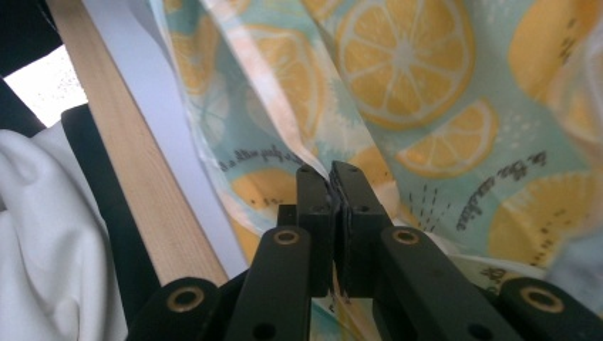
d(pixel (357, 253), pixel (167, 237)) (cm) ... 10.8
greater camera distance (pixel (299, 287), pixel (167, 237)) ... pixel (167, 237)
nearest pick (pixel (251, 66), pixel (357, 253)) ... pixel (357, 253)
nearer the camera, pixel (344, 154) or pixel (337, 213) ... pixel (337, 213)
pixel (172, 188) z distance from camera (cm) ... 16.2
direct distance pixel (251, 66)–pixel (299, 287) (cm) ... 9.9
